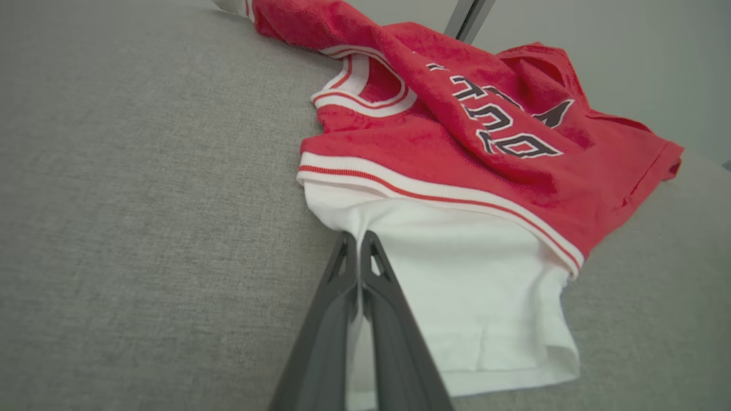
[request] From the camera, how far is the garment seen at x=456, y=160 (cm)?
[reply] That's 18 cm.
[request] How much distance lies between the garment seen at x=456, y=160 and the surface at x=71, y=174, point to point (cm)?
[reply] About 20 cm.
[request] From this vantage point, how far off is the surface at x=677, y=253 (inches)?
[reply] Maybe 8 in.
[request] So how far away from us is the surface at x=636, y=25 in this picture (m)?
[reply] It's 0.53 m away.
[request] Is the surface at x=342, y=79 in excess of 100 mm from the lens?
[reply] Yes
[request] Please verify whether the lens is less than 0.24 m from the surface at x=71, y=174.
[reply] Yes
